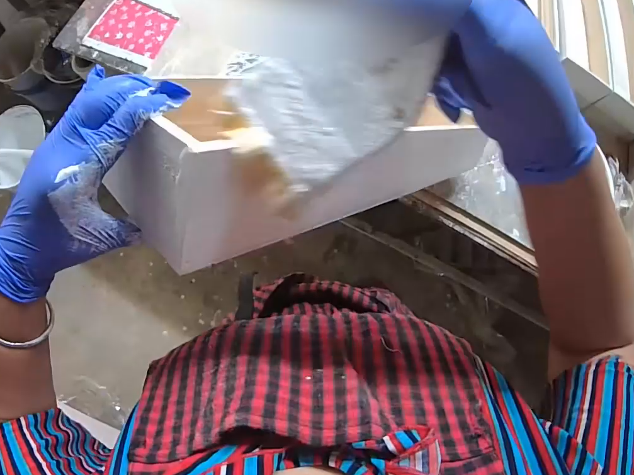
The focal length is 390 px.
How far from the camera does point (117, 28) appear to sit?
2.231ft

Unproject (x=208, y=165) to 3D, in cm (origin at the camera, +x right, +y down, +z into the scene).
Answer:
(-5.1, -3.4, 17.5)

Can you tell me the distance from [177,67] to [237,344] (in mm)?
612

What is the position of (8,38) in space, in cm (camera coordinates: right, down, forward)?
(-115.6, -76.9, 98.3)

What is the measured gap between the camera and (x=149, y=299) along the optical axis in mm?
1227

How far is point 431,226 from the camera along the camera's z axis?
1170mm

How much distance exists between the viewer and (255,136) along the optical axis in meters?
0.19

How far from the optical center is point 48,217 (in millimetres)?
178

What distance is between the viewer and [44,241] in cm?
18.5

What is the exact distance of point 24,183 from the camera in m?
0.18

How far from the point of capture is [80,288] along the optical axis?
1.13 m

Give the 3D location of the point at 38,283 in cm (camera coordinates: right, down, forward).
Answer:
(-17.7, 3.3, 20.2)

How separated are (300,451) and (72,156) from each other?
0.21 m

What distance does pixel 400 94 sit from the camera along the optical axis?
0.17 m

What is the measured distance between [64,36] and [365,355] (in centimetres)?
92.2
